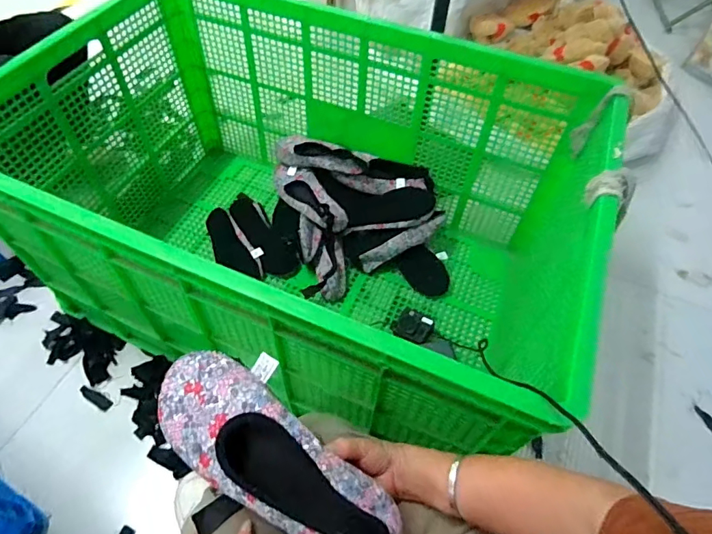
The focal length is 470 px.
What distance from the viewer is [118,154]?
3.670ft

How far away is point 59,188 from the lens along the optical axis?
0.989m

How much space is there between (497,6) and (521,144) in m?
1.236

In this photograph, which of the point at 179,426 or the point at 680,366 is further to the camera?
the point at 680,366

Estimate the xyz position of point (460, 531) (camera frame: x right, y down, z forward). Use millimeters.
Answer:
(103, 261, 491)

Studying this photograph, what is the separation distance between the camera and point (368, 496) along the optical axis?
1.468ft

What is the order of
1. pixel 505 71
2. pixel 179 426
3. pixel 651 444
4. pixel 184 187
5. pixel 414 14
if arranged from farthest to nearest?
pixel 414 14 → pixel 184 187 → pixel 651 444 → pixel 505 71 → pixel 179 426

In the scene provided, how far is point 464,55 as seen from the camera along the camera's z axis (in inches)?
36.86

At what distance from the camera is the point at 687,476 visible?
1.009m

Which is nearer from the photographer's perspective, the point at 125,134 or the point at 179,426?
the point at 179,426

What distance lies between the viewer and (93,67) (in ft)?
3.178

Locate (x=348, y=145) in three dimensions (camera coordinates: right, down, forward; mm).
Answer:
(-21, -325, 1231)

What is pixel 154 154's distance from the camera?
4.030 ft

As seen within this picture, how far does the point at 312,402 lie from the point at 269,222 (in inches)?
23.14

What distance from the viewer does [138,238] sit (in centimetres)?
60.7

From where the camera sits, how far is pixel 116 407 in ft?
3.336

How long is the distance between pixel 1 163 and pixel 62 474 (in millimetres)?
610

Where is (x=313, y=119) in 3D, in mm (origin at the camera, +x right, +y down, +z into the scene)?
(-114, -396, 1226)

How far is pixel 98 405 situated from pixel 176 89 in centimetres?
83.5

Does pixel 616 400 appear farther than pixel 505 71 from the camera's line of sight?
Yes

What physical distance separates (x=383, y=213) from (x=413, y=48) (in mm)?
417

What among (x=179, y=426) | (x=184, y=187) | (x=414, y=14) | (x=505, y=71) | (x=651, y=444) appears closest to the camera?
(x=179, y=426)

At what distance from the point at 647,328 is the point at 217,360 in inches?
42.76
